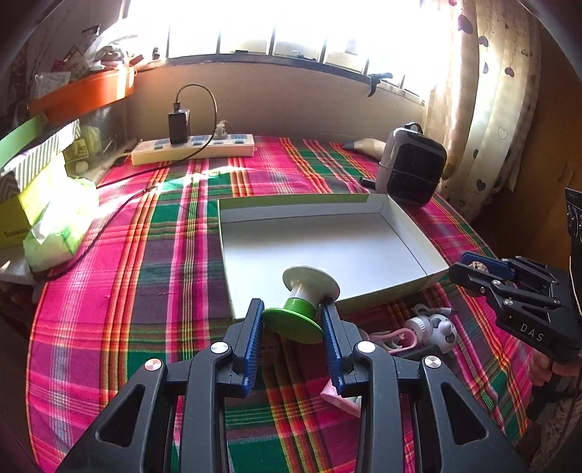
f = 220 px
Do you think point <421, 211> or the green-and-white spool located at <304, 304> is closer to the camera?
It's the green-and-white spool located at <304, 304>.
Do you think the toy located at <433, 328> or point <300, 374> is closer to the camera?
It's point <300, 374>.
Do you think the shallow white box located at <400, 238> or the power strip located at <193, 149> is closer to the camera?
It's the shallow white box.
Do you think point <387, 342> or point <138, 92> is closer to the camera?
It's point <387, 342>.
Do you think point <150, 290> or point <467, 134> is closer to the camera?
It's point <150, 290>.
How far away from the viewer does point <260, 413> sit? In meters, please.
I'd estimate 0.127 metres.
Distance between the toy located at <433, 328> and point <260, 413> please
In meters, please.
Close to 0.176 metres.
How far does the shallow white box located at <400, 238> sit from the green-and-white spool located at <304, 304>? In meters, please.
Close to 0.240 metres.
